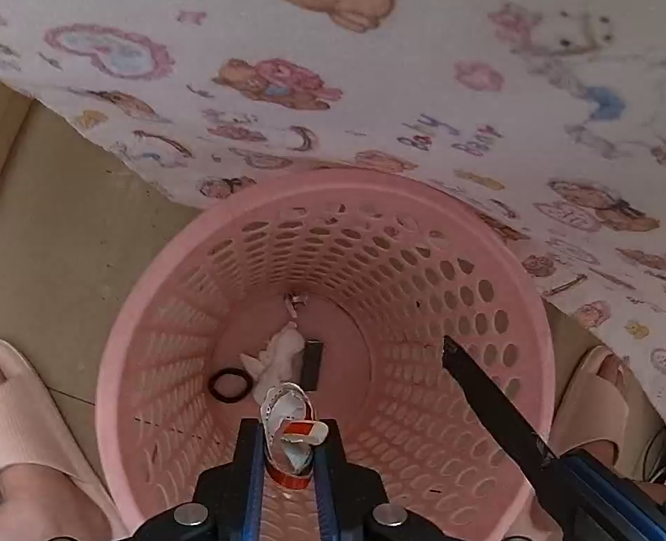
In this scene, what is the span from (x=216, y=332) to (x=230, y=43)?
0.310 meters

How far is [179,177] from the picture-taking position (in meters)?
0.239

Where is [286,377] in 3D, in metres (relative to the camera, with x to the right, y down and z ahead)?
(-0.042, 0.097, 0.382)

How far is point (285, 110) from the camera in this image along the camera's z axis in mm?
120

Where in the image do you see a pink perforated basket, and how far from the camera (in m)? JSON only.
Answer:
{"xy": [455, 478], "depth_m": 0.258}

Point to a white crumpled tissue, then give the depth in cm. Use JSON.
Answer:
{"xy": [276, 362], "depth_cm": 38.0}

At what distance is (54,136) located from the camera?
1.192 ft

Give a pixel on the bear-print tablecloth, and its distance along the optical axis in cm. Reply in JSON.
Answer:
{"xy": [426, 30], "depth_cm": 6.2}

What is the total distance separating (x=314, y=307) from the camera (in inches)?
15.80

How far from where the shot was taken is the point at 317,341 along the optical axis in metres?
0.399

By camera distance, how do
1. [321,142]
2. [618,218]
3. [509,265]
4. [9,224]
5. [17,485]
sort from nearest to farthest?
[618,218]
[321,142]
[509,265]
[17,485]
[9,224]

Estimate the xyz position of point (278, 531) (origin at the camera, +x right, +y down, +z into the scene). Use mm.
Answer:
(-34, 176, 251)

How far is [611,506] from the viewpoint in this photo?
9.8 cm

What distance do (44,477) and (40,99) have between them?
0.969ft

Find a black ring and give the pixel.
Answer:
(230,386)

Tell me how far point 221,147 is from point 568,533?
201 mm

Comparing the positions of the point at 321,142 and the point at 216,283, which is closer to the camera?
the point at 321,142

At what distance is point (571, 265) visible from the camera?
24.2cm

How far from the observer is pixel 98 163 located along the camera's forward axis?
372mm

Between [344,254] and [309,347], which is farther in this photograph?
[309,347]

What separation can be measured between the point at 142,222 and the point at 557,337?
1.577 ft
